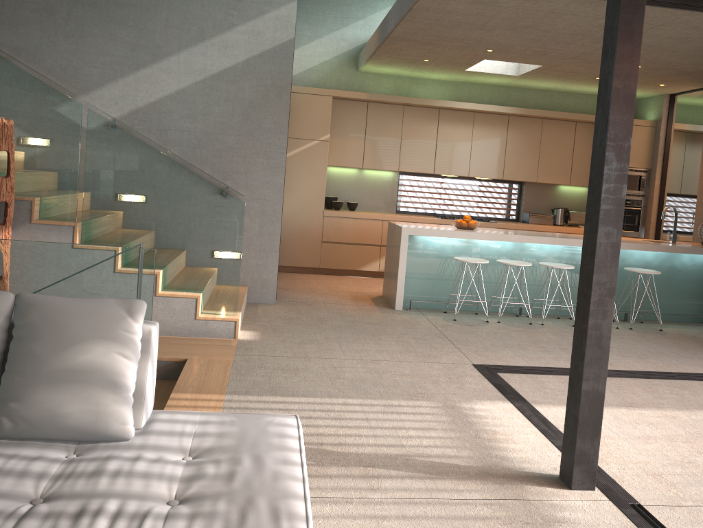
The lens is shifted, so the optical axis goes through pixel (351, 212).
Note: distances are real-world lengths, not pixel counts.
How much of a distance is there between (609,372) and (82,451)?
4.08 m

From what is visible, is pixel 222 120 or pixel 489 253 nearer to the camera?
pixel 222 120

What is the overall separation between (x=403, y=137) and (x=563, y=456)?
6226 mm

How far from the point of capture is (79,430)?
209 centimetres

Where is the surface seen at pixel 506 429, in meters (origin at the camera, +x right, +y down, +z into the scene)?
(0.90, 1.25, 3.52)

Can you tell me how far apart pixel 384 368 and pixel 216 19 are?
3.85 m

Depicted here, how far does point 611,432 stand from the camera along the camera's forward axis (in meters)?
3.65

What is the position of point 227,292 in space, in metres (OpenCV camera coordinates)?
(-1.02, 0.65, 5.00)

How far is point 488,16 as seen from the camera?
555 cm

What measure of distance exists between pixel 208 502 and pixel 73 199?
363 cm

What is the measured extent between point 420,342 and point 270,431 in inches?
123

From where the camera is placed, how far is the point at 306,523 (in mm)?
1719

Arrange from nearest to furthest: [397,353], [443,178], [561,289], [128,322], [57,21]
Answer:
[128,322] → [397,353] → [57,21] → [561,289] → [443,178]

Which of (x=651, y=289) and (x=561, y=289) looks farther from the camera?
(x=651, y=289)

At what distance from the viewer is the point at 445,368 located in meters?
4.61

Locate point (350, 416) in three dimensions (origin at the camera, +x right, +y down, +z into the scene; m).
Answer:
(-0.01, 1.18, 3.53)

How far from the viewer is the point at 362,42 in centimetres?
896

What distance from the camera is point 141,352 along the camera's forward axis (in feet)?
7.60

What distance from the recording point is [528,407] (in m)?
3.90

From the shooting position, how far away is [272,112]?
20.5 feet

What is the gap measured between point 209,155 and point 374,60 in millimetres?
2924

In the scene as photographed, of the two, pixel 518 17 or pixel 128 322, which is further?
pixel 518 17

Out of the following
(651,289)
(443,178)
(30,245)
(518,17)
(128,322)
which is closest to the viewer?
(128,322)
